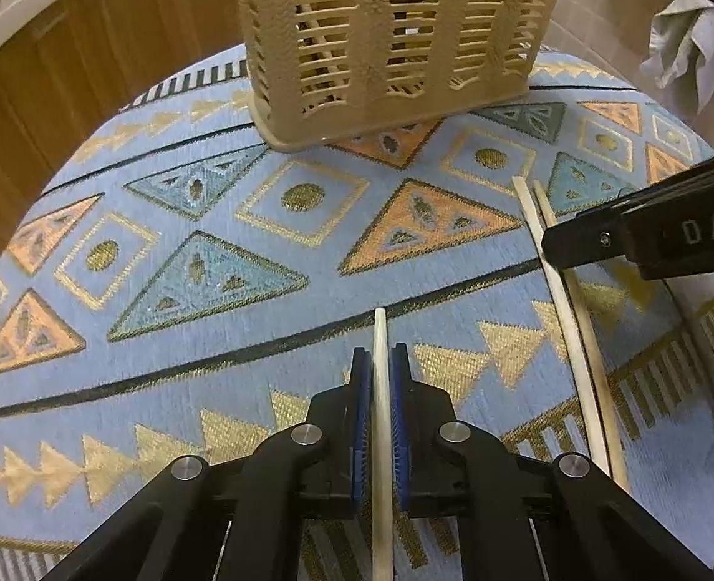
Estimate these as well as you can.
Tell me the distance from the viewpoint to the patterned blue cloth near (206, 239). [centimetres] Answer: It's roughly 15.8 cm from the lens.
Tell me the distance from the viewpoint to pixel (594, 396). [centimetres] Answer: It's roughly 12.5 cm from the lens.
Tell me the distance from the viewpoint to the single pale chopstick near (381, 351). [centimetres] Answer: It's roughly 13.5 cm from the lens.
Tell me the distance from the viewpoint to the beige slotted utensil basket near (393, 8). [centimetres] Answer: It's roughly 13.4 cm from the lens.
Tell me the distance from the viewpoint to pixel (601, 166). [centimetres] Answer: It's roughly 19.1 cm from the lens.
